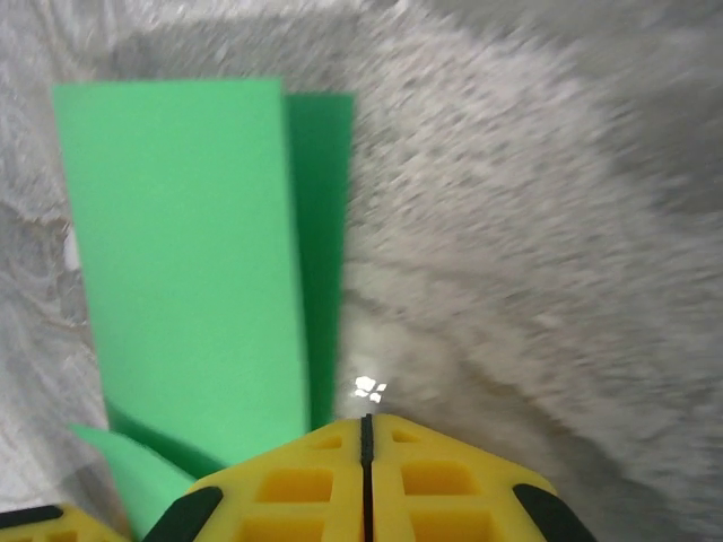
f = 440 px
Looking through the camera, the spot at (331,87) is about 8.6cm away.
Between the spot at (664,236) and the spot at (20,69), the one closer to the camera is the spot at (664,236).
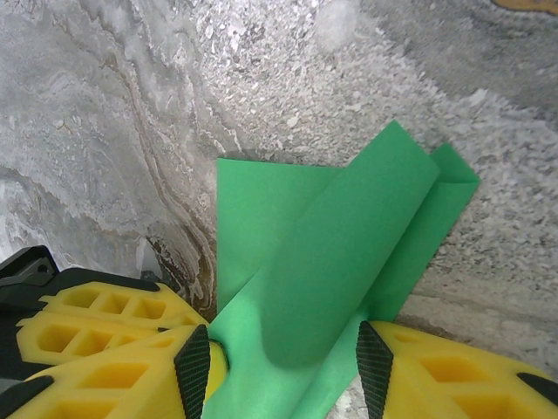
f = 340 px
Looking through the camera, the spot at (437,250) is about 8.0cm away.
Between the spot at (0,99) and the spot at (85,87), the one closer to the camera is the spot at (85,87).
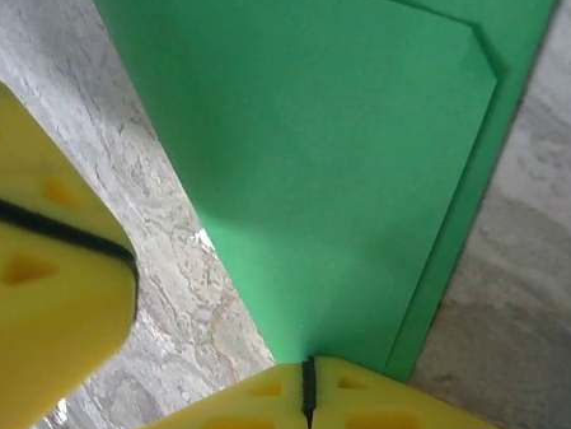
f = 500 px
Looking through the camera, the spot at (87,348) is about 6.6cm away.
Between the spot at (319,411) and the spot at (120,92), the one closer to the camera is the spot at (319,411).
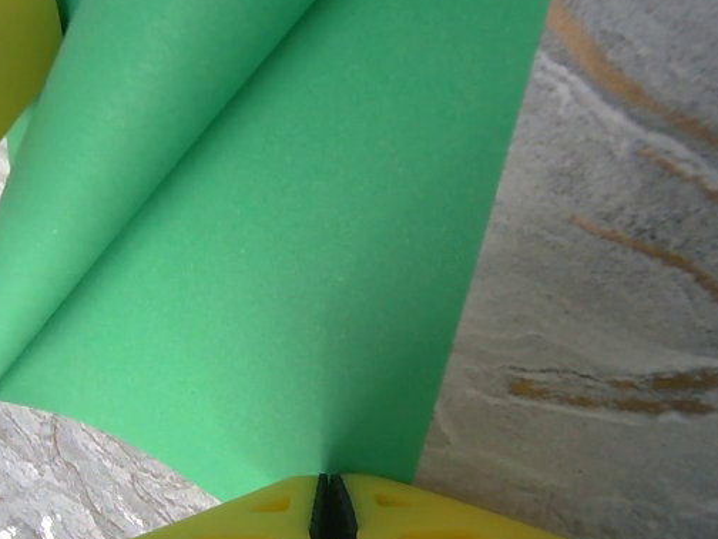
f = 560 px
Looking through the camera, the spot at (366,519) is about 7.1cm away.
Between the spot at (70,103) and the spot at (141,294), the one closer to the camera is the spot at (70,103).
